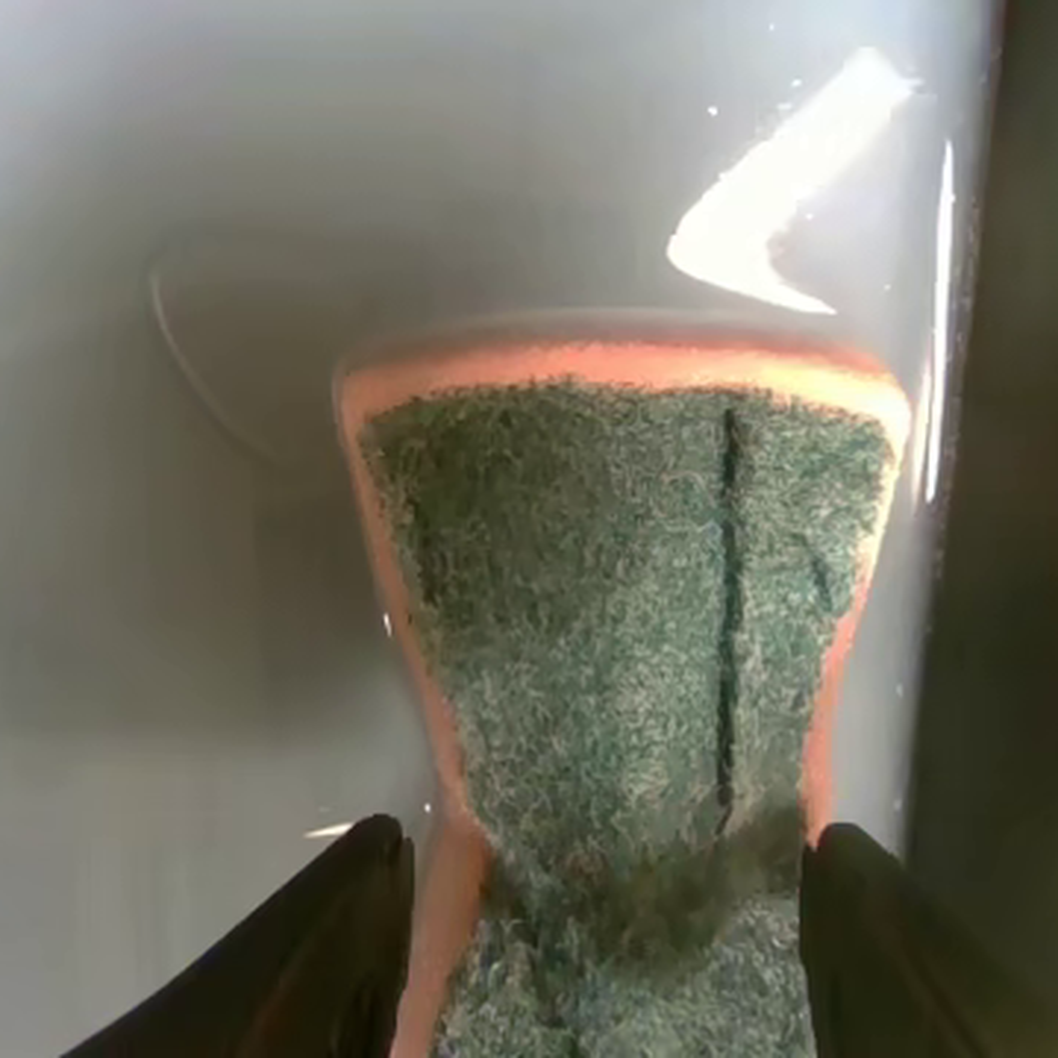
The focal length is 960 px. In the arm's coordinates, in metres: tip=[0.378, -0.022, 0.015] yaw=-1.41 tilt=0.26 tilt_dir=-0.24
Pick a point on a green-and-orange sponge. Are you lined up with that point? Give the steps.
Green-and-orange sponge: at (624, 618)
Spot straight below the gripper: (602, 869)
Offset right in the image ≈ 0.001 m
Offset up in the image ≈ 0.029 m
Image right, in the arm's axes = (cos(yaw), sin(yaw)) = (cos(-1.41), sin(-1.41)) = (0.160, -0.987)
Image up, in the arm's axes = (-sin(yaw), cos(yaw)) = (0.987, 0.160)
Move = offset right * image right + offset up * image up = 0.001 * (0.160, -0.987) + 0.029 * (0.987, 0.160) = (0.029, 0.004) m
New position = tip + move = (0.378, -0.022) + (0.029, 0.004) = (0.407, -0.018) m
Length of the move = sqrt(0.029^2 + 0.004^2) = 0.029 m
Lined up (within 0.02 m)? 0.029 >= 0.02, so no
